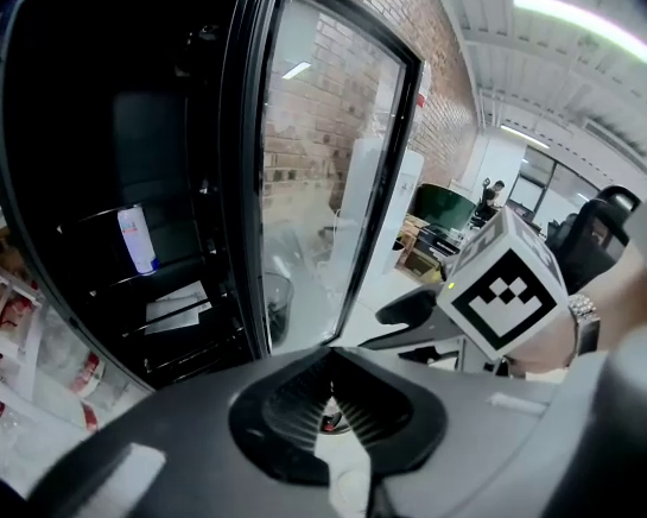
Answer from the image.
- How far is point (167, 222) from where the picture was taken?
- 45.2 centimeters
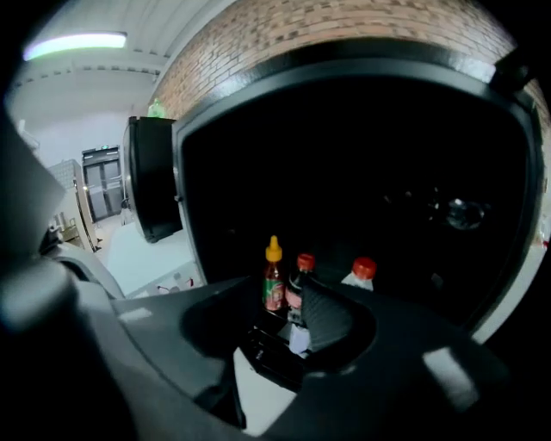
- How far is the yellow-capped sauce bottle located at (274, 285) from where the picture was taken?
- 23.8 centimeters
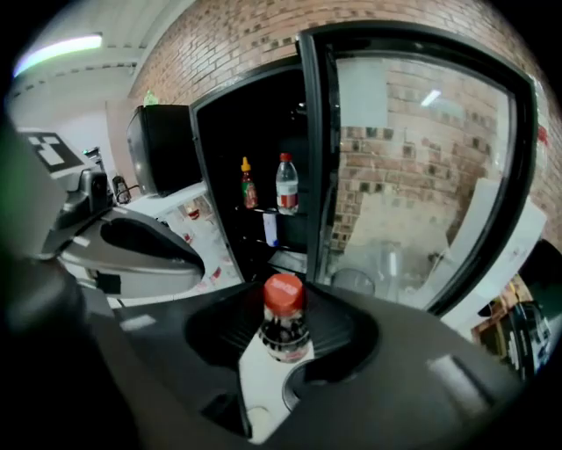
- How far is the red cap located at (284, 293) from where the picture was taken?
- 9.0 centimeters
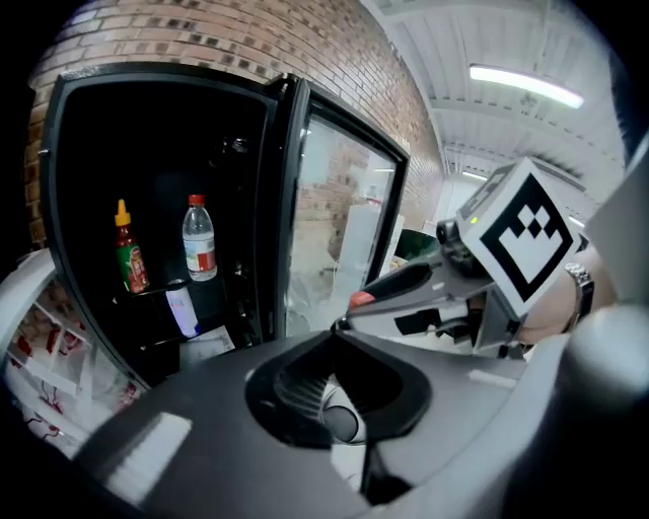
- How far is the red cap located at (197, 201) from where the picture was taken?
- 23.0 centimeters
